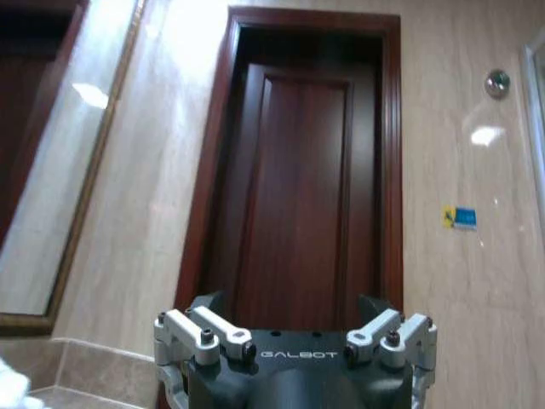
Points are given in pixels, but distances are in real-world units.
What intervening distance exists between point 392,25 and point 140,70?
112.6cm

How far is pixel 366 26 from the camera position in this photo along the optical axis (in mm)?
1215

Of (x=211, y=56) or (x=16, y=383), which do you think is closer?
(x=16, y=383)

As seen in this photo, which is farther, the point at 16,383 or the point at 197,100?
the point at 197,100

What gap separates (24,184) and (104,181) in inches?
12.71

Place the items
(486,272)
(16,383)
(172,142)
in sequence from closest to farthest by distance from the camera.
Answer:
(16,383) → (486,272) → (172,142)

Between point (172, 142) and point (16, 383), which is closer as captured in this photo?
point (16, 383)

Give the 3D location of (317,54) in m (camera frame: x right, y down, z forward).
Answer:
(0.189, -0.537, 1.301)

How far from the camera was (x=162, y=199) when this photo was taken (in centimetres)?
109.0

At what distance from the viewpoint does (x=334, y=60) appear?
1.31 metres

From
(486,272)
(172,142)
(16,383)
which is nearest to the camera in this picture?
(16,383)

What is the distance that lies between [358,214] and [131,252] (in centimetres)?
88.8

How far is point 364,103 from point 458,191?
0.47 metres

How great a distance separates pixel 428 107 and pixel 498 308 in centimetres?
60.7

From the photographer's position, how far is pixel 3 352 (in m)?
0.74

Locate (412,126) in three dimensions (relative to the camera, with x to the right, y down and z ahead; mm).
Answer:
(541, -239, 1102)

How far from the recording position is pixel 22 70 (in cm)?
134.0

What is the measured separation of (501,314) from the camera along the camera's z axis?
0.93 metres

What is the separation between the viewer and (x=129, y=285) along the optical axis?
100.5 centimetres

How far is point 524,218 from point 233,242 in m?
1.09

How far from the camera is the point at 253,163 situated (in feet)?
3.96

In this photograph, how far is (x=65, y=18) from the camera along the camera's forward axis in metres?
1.31

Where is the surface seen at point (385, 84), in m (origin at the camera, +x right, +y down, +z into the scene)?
(0.454, -0.382, 1.158)
